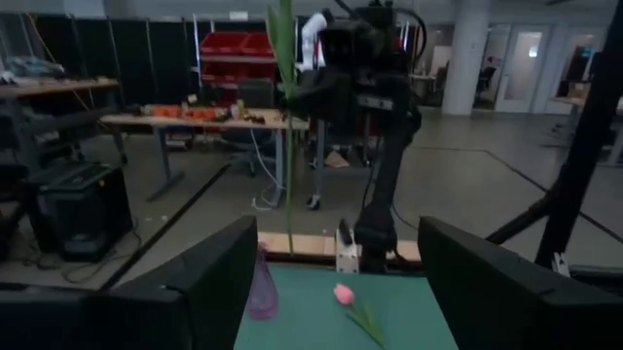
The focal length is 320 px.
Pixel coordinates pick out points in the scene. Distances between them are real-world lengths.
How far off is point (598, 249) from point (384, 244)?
276.3 centimetres

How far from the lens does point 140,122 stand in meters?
2.828

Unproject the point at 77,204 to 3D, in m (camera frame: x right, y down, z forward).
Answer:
(-1.534, 0.174, 2.027)

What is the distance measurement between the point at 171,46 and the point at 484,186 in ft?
14.568

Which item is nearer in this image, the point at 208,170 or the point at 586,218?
the point at 586,218

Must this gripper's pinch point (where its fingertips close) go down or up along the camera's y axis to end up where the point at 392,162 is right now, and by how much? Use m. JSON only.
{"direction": "up", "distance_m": 0.051}

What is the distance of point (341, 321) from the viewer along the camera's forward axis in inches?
23.50

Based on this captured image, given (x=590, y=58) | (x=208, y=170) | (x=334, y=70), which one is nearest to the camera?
(x=334, y=70)

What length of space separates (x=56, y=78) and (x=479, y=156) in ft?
17.915

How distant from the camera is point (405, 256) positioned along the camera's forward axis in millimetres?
782

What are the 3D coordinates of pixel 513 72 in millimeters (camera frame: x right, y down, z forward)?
(3591, -1897, 5609)

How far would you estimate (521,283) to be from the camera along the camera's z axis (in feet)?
0.203

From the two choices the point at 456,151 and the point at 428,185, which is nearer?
the point at 428,185

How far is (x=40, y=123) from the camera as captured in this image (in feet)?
9.656

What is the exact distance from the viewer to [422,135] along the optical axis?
5.261m

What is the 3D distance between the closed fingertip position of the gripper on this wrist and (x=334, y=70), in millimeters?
301

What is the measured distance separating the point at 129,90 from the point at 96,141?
2.865 feet

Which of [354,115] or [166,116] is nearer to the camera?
[354,115]

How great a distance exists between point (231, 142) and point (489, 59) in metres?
4.883

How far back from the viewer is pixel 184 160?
418.7 centimetres

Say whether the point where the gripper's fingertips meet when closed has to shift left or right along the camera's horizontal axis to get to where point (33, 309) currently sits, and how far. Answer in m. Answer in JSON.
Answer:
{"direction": "left", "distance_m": 0.041}

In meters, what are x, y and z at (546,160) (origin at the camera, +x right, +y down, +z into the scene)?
(3.259, -0.238, 4.365)

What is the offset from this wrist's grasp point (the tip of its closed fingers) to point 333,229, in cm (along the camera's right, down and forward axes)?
(15.7, 42.0, 255.1)

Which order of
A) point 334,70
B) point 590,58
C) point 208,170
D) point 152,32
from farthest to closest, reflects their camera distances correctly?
point 590,58, point 152,32, point 208,170, point 334,70

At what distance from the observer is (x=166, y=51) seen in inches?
173.72

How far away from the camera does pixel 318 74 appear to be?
365 millimetres

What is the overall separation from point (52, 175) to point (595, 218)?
14.646 ft
